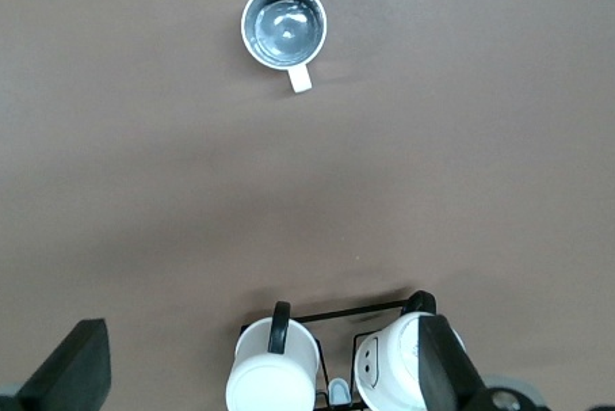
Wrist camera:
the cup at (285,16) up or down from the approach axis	up
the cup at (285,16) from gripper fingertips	17.4 inches
